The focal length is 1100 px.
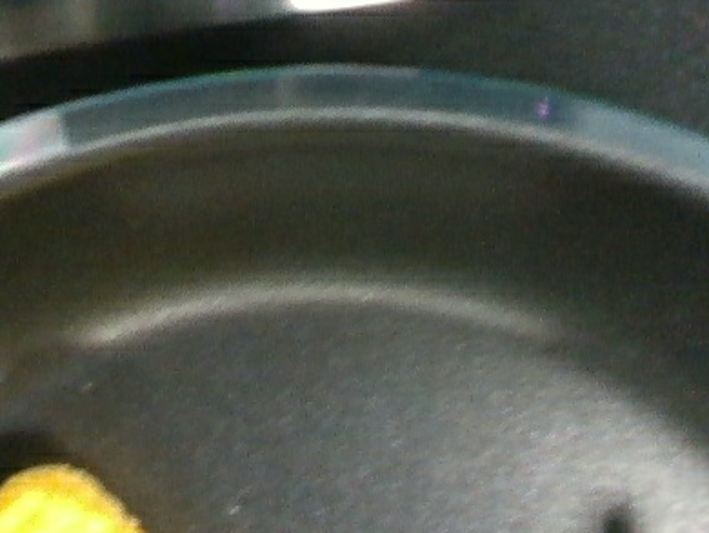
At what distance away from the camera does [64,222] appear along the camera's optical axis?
0.472ft

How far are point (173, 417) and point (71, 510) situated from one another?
2.4cm

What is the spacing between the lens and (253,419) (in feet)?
0.55

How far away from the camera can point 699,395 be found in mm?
161

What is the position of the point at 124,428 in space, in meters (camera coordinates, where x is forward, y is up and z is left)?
(0.166, -0.024, 0.035)

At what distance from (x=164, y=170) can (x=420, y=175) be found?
33 mm

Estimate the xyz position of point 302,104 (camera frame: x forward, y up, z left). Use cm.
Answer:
(13.0, 1.9, 0.6)

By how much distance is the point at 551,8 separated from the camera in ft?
0.55

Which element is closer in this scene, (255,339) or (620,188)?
(620,188)

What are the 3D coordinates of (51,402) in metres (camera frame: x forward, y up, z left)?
(0.165, -0.020, 0.045)

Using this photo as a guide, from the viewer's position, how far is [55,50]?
157 mm

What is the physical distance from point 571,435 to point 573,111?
0.187 ft

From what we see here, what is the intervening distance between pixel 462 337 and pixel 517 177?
34 millimetres

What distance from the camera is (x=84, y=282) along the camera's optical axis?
156 mm

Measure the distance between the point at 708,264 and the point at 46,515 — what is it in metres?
0.09

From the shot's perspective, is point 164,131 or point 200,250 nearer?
point 164,131

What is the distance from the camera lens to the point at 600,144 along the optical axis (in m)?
0.13

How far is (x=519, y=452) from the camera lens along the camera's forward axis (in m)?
0.17

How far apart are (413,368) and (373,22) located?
0.172ft

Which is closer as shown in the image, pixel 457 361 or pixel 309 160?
pixel 309 160

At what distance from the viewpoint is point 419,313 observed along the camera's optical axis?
6.43 inches
